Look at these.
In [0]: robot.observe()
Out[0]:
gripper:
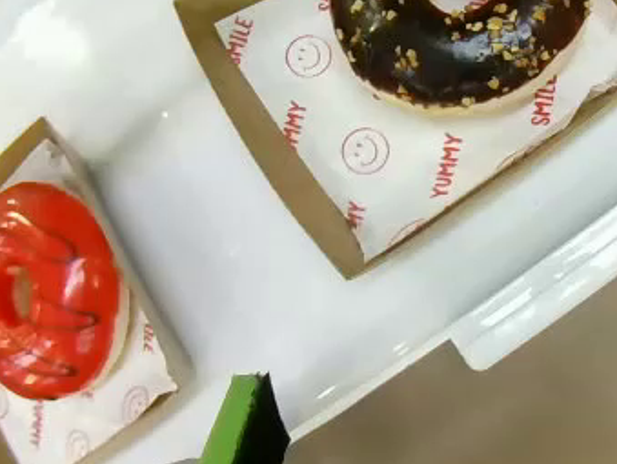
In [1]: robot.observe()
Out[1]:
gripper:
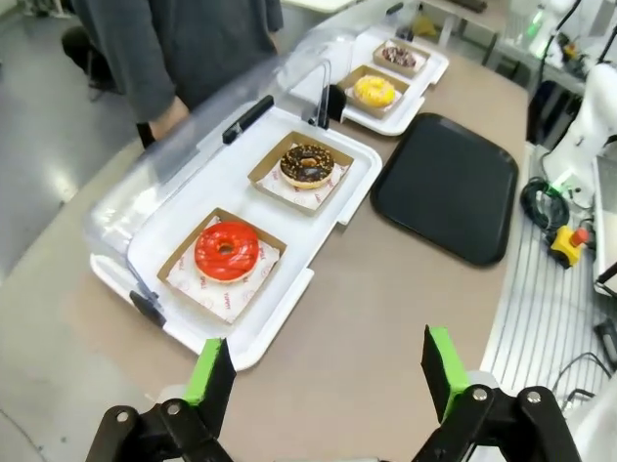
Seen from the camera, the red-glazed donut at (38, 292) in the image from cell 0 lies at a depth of 255 mm.
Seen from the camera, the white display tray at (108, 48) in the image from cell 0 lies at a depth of 294 mm.
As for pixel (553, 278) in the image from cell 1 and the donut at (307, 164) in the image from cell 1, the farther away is pixel (553, 278) in the image from cell 1.
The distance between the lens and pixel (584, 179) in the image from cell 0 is 215 mm.
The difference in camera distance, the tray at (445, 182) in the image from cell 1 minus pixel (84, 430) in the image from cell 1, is -324 mm.
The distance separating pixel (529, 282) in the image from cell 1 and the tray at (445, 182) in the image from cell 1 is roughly 316 mm.
